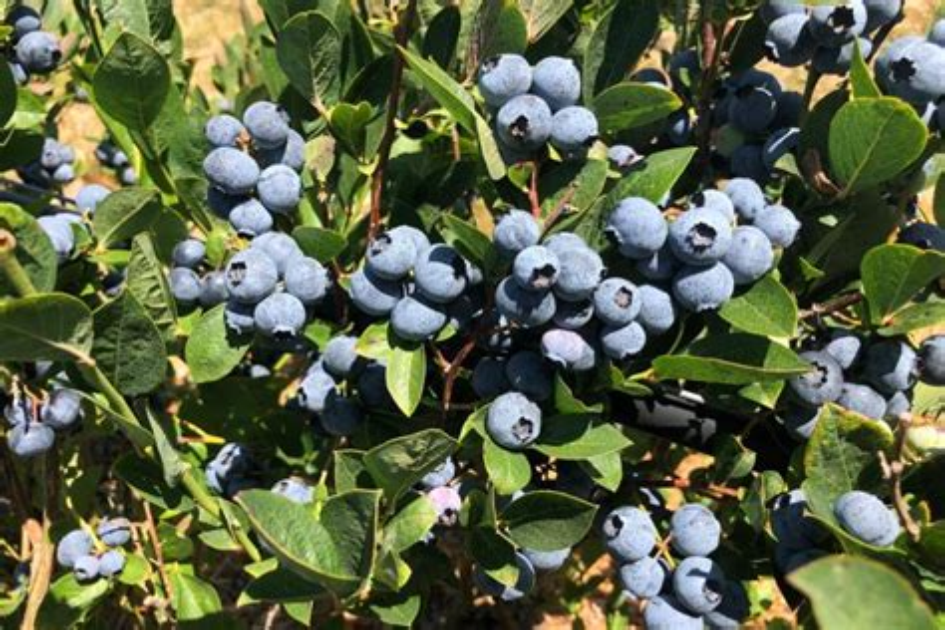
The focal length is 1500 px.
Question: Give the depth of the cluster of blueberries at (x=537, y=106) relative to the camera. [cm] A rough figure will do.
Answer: about 38 cm

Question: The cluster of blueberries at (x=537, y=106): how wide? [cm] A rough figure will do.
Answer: about 3 cm

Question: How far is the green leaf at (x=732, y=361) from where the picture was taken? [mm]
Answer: about 393 mm

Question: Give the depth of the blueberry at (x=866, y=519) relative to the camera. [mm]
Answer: about 361 mm

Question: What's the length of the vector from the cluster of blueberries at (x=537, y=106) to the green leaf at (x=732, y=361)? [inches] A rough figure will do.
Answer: about 3 in

